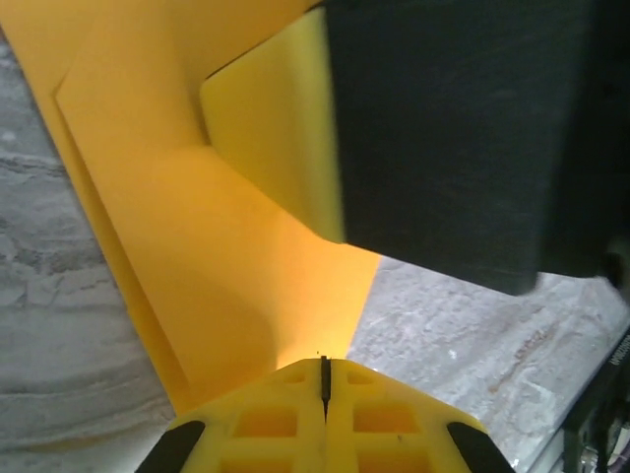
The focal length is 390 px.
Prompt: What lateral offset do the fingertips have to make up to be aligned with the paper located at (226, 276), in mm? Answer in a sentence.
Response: The left/right displacement of the paper located at (226, 276) relative to the tool tip is 24 millimetres left.

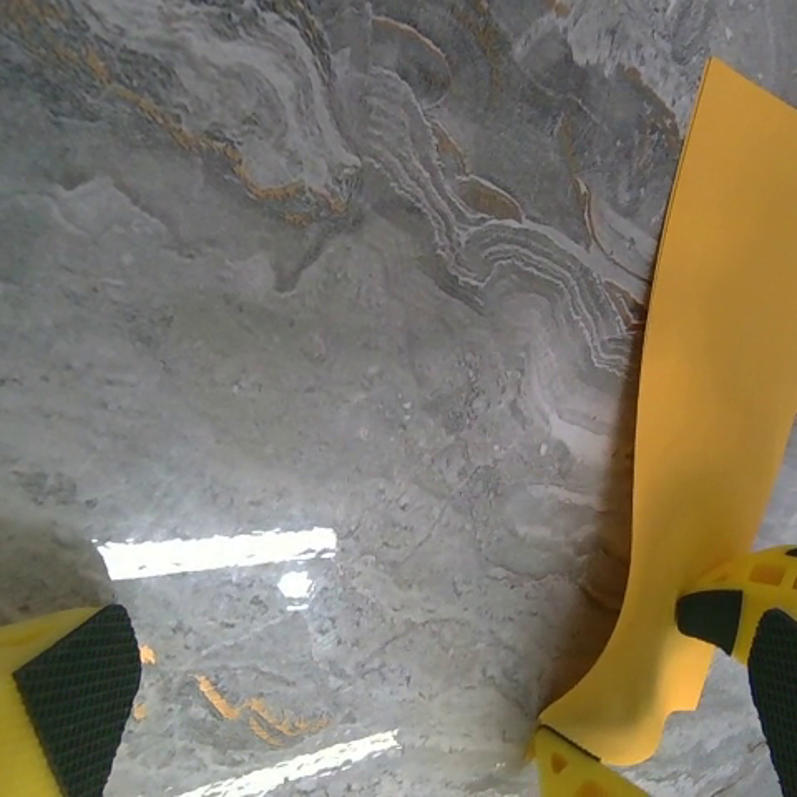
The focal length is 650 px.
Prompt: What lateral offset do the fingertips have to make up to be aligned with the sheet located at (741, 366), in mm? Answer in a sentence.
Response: The left/right displacement of the sheet located at (741, 366) relative to the tool tip is 87 millimetres right.

